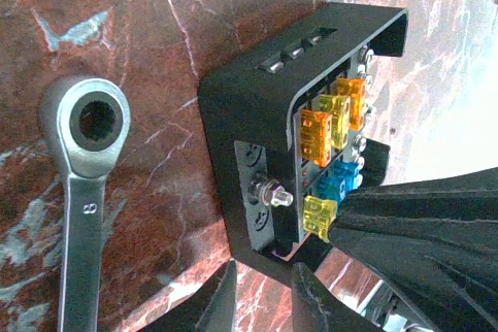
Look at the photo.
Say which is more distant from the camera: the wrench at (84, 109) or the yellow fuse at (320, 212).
the yellow fuse
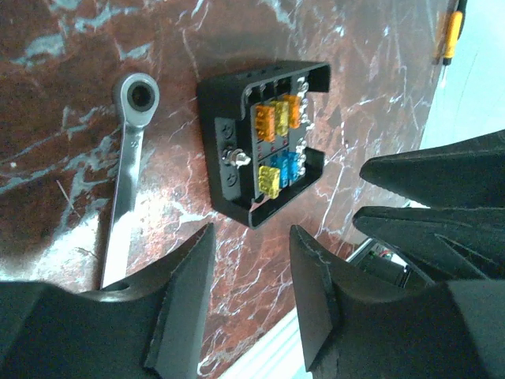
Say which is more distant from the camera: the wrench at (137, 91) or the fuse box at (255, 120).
the fuse box
